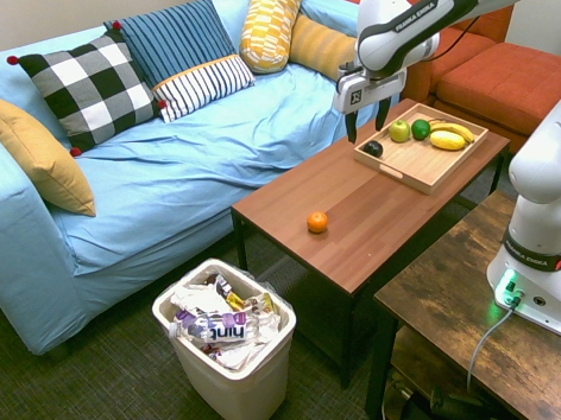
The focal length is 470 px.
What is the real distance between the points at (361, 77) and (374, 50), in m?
0.162
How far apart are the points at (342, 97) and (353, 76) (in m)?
0.053
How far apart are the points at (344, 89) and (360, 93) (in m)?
0.050
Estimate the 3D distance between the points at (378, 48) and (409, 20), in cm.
7.6
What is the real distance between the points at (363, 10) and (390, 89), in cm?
21.8
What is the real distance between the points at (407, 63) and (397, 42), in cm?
6.8
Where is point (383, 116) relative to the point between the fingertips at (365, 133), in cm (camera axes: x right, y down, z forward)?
4.3, -4.0, -0.4
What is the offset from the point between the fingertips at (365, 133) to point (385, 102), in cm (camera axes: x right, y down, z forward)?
4.6, -7.3, -2.5
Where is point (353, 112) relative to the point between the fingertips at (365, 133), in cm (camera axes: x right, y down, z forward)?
-3.4, -4.5, -8.7
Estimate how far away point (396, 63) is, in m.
0.854
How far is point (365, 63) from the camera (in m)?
0.884
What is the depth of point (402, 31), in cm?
81.8
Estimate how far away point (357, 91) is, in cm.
102.7
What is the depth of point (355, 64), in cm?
102.1
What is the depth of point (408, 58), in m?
0.875
